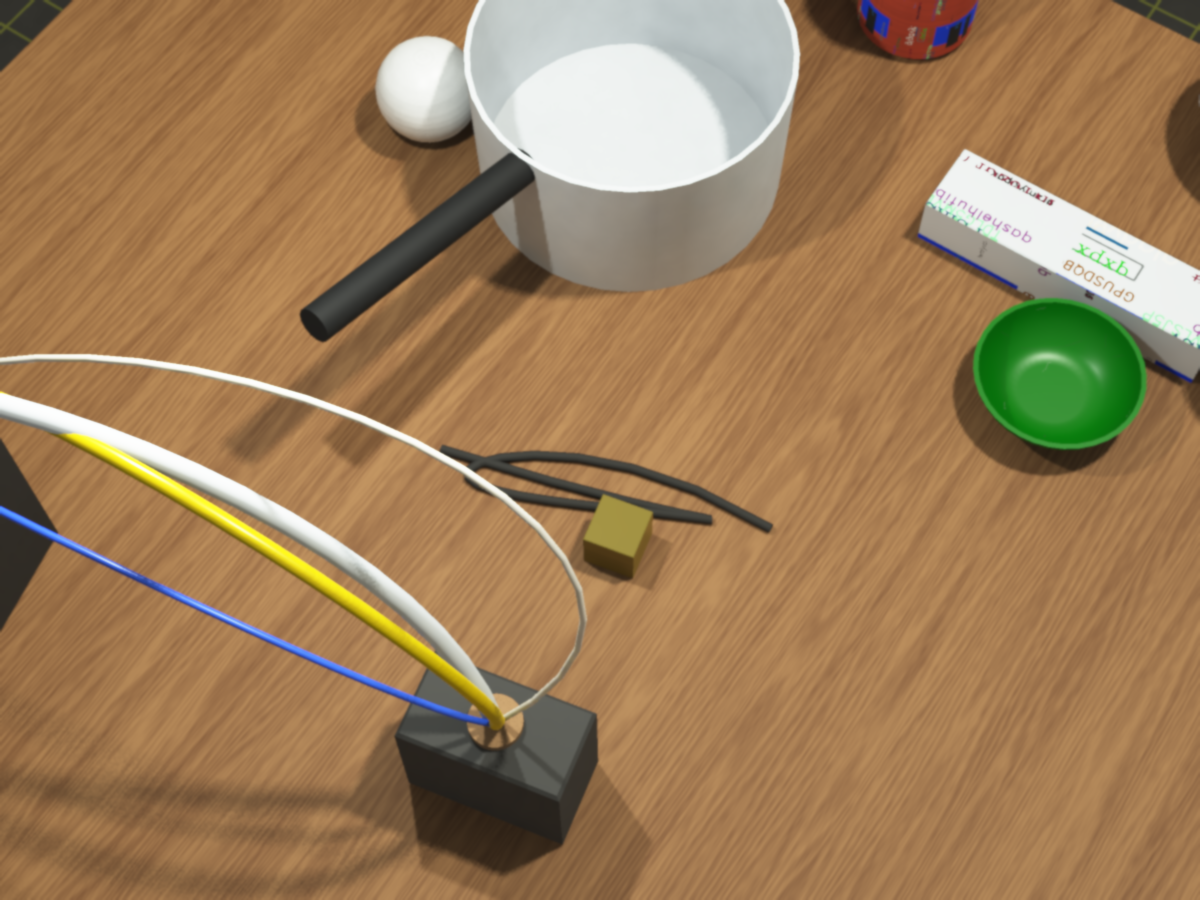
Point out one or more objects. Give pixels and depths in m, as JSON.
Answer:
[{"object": "ball", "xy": [424, 89], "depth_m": 1.234}]

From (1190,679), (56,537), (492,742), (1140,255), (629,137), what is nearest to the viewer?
(56,537)

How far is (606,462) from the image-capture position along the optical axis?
1176mm

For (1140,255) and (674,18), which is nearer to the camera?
(1140,255)

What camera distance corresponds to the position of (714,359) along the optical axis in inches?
47.79

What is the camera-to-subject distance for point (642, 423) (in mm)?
1194

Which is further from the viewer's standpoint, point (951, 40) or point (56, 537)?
point (951, 40)

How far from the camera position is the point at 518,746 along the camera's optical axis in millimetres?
1015

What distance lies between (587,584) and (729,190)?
0.810ft

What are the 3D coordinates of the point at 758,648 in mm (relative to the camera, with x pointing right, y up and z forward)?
(91, -114, 1128)

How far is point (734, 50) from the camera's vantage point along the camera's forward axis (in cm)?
128.0

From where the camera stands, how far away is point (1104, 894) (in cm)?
106.3

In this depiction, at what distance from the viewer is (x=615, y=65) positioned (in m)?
1.31

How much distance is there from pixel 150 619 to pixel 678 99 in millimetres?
479

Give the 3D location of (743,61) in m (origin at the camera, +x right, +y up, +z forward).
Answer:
(0.093, 0.252, 1.280)

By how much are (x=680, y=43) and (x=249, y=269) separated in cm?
32.2

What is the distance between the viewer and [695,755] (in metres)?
1.10

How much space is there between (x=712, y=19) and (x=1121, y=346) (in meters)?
0.33
